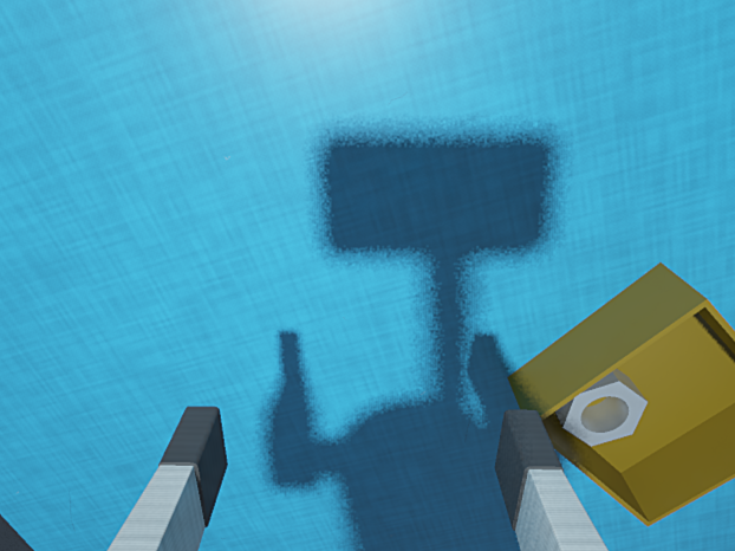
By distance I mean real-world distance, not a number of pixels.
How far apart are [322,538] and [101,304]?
17.8 cm

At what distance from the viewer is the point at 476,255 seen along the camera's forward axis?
0.674 ft

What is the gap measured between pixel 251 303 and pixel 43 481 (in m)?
0.162

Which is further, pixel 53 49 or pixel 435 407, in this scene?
pixel 435 407

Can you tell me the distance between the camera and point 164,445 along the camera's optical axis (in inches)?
9.90

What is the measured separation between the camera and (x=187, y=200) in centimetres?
19.4

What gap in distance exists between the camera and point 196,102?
17.8cm

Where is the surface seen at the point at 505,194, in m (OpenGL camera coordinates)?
(0.054, 0.032, -0.194)

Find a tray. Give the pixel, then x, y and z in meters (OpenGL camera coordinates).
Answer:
[674,381], at (0.142, -0.049, -0.231)

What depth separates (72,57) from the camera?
0.171 meters

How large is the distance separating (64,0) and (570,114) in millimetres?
178

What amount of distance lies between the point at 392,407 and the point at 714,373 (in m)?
0.149

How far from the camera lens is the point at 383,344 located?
8.85 inches

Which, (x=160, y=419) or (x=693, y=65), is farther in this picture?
(x=160, y=419)

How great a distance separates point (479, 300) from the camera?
21.5 cm

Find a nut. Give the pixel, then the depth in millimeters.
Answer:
[604, 413], 230 millimeters

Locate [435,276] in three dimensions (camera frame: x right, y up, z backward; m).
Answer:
(0.029, 0.000, -0.209)

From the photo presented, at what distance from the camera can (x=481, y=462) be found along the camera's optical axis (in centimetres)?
25.8
